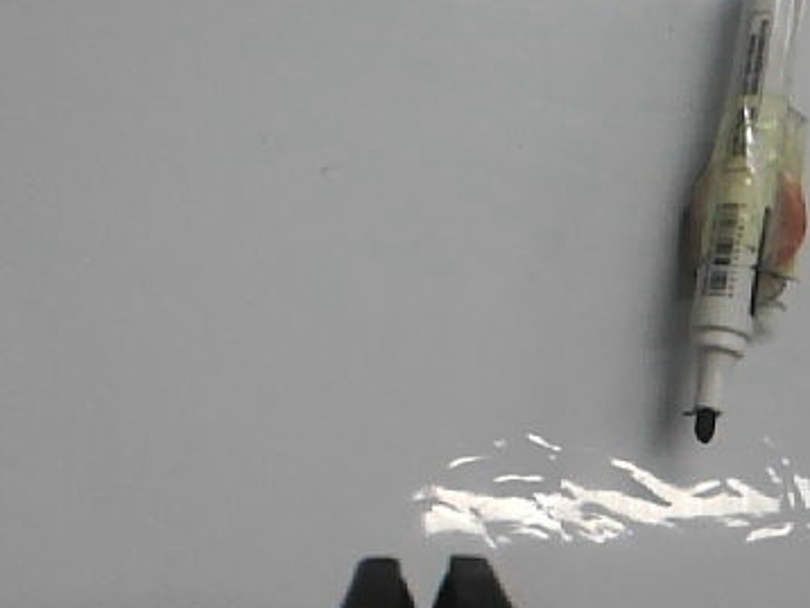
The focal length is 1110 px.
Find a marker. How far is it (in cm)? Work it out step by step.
Location: (743, 179)
Endpoints: (697, 180), (805, 183)
Size in the image = sqrt((805 - 697)^2 + (183 - 180)^2) = 108 px
True size ≈ 2.9 cm
Distance = focal length * true size / size in the image = 1110 * 2.9 / 108 = 29.8 cm
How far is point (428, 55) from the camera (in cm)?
30.2
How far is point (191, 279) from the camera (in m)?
0.283
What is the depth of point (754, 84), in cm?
27.9
